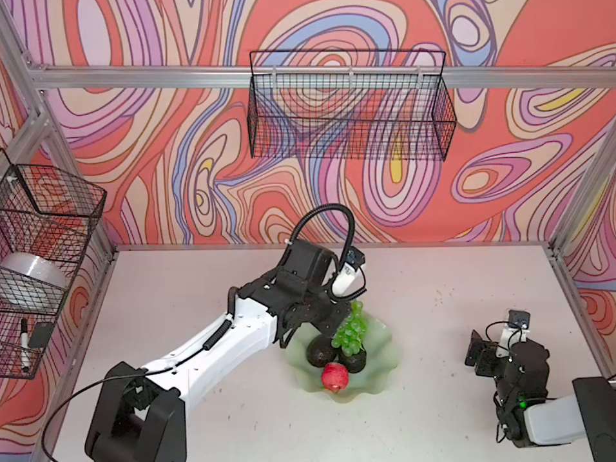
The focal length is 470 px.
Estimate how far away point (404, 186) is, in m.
1.153
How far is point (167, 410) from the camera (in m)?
0.461
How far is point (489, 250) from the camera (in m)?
1.279
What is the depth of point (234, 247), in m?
1.277
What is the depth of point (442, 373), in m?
1.002
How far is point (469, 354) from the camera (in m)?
0.917
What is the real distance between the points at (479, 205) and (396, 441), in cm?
63.4
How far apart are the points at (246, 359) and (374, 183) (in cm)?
69.3
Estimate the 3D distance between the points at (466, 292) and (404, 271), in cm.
15.8
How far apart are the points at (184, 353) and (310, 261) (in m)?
0.232
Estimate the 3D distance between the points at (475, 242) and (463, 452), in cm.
60.4
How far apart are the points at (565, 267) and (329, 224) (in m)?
0.644
